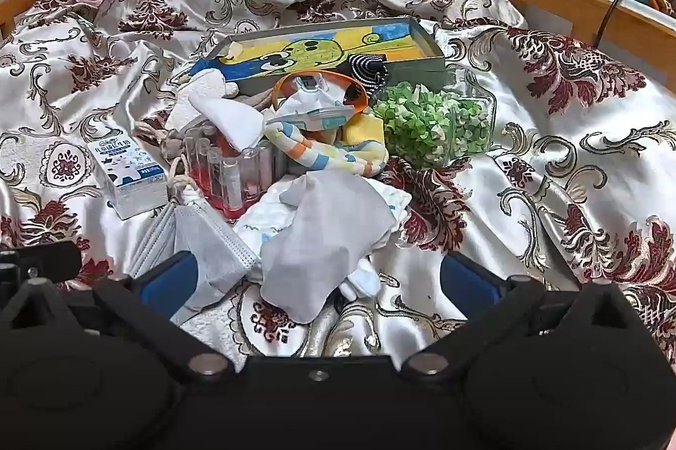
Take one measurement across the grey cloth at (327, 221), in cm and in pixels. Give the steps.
Real span ≈ 11.1 cm
Edge pixels: (262, 297), (365, 179)
Apparent span = √((365 − 262)² + (297 − 179)²) = 157 px
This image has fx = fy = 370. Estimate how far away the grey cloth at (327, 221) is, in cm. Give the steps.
Distance = focal length × real span / apparent span = 370 × 11.1 / 157 = 26.2 cm
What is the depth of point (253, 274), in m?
0.244
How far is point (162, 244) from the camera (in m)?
0.261
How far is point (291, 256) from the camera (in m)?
0.231
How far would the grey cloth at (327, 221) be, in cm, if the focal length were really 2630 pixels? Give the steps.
Distance = focal length × real span / apparent span = 2630 × 11.1 / 157 = 185.9 cm
